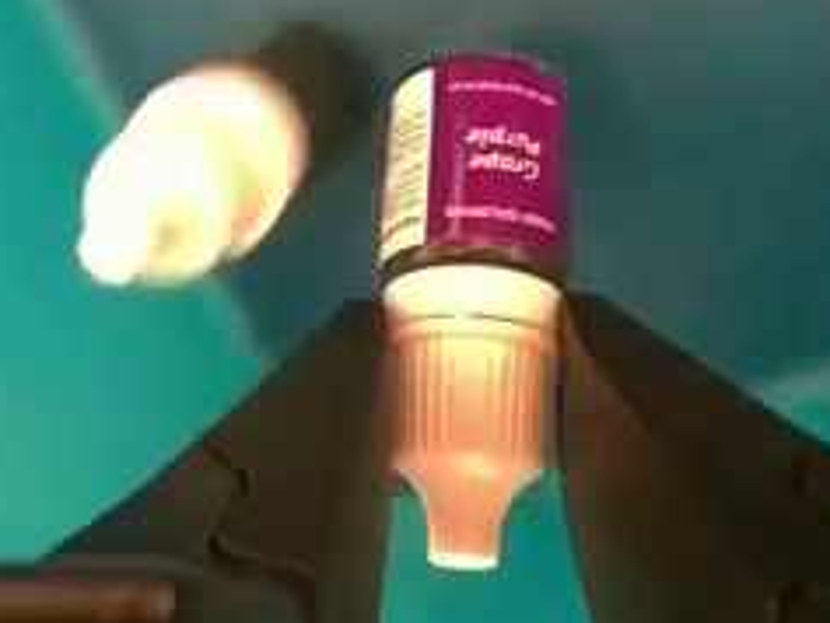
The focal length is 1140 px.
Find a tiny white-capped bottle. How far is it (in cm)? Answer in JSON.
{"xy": [250, 117], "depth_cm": 10.7}
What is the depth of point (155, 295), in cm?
14.1
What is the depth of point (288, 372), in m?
0.088
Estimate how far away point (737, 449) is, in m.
0.073
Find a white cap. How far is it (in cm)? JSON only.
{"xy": [467, 309], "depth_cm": 9.7}
